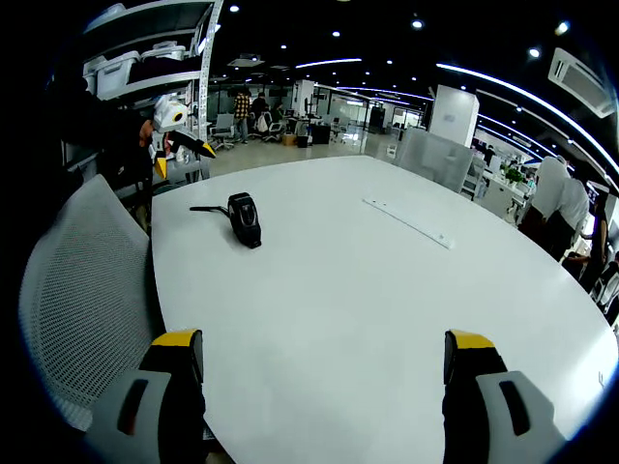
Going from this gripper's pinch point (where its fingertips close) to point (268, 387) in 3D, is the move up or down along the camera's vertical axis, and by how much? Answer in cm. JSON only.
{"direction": "down", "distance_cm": 11.1}

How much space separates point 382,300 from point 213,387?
27.9 centimetres

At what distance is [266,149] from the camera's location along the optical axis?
3.82 metres

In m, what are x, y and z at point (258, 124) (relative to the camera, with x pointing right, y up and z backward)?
(-1.447, 2.822, -4.397)

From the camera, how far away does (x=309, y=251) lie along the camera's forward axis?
39.4 cm

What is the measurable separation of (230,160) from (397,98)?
5.15 m

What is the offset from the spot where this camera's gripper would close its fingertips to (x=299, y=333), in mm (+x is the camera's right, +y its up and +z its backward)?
(-28, -66, -128)

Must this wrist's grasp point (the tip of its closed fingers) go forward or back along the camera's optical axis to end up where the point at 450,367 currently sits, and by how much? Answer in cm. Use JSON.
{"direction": "back", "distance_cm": 5.4}

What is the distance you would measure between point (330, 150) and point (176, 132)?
13.813 ft

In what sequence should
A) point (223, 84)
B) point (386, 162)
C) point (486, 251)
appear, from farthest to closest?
point (223, 84), point (386, 162), point (486, 251)

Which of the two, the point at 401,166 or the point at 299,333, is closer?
the point at 299,333

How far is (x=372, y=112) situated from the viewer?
5096mm

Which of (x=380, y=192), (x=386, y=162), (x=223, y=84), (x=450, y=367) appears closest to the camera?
(x=450, y=367)

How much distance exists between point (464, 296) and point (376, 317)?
0.21 meters

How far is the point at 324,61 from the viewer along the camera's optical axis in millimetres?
4026

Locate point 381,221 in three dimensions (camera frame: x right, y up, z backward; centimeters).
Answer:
(17.0, 4.2, -52.2)

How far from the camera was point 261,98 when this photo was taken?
446.0 centimetres

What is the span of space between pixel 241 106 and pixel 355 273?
5349mm

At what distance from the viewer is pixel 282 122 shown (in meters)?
4.44

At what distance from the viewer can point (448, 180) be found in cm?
100.1

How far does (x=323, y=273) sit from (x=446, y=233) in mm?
409

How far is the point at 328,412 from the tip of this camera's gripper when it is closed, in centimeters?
14.0

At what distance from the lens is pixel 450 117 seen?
3781 mm

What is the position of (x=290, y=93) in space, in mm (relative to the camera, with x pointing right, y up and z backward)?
(-839, 4598, -5319)

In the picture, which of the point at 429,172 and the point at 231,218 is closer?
the point at 231,218

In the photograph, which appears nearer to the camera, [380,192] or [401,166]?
[380,192]

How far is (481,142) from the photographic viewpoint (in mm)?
3963
